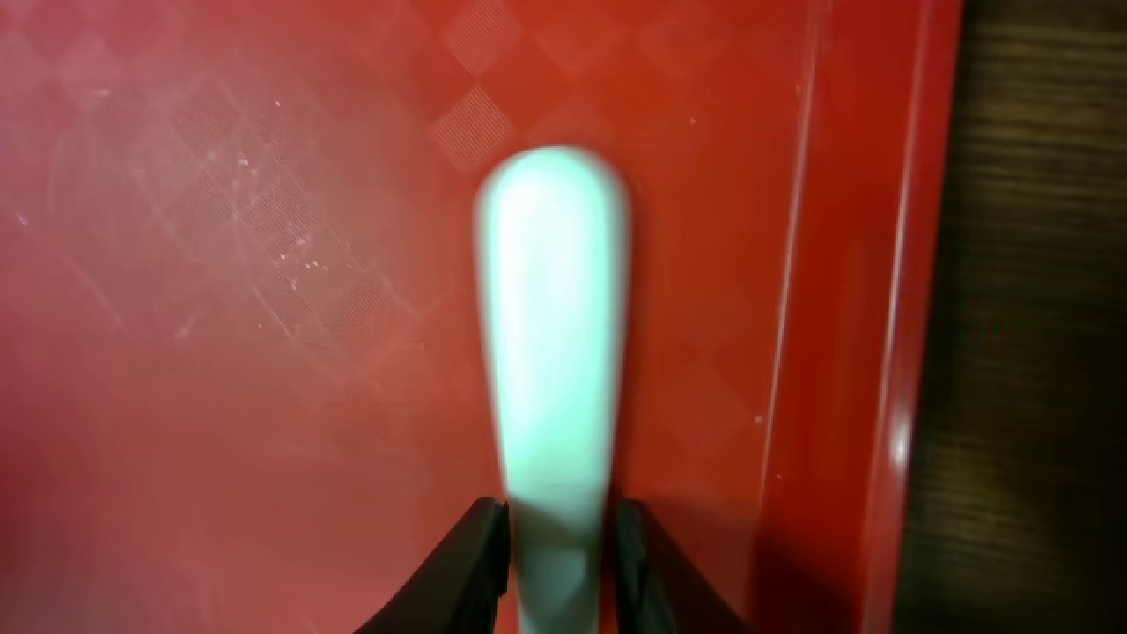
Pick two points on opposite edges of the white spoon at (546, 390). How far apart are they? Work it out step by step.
Actual size ≈ 2.2 cm
Edge pixels: (492, 390), (617, 390)
Size in the image = 617 - 492 = 125 px
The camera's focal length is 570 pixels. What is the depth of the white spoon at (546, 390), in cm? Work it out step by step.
Distance from the camera = focal length · actual size / size in the image = 570 · 2.2 / 125 = 10.0 cm
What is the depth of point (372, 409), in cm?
10.5
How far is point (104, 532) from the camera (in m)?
0.113
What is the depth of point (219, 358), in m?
0.109
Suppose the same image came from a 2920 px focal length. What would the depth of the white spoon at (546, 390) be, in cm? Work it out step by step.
Distance from the camera = focal length · actual size / size in the image = 2920 · 2.2 / 125 = 51.4 cm
